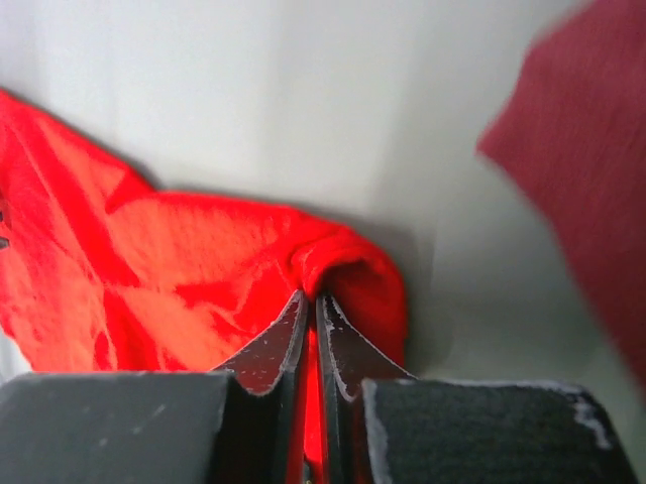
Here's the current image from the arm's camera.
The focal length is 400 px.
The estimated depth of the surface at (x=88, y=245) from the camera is 27.7 centimeters.
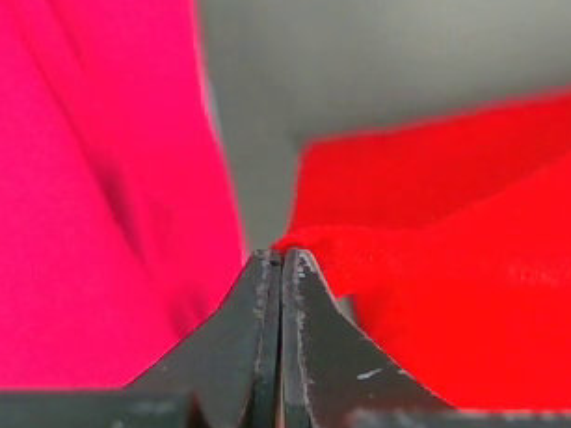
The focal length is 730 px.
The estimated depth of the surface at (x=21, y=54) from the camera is 20.0 centimeters.
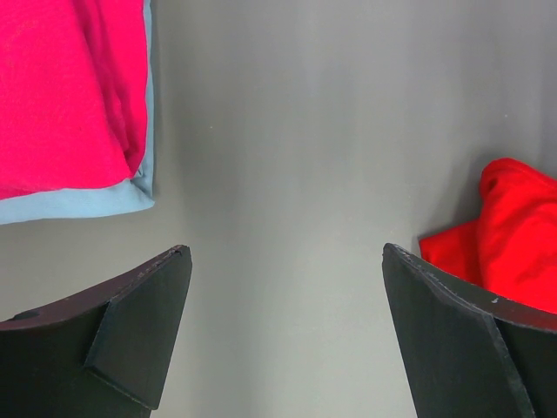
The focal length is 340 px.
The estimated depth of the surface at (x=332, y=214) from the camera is 30.5 centimeters.
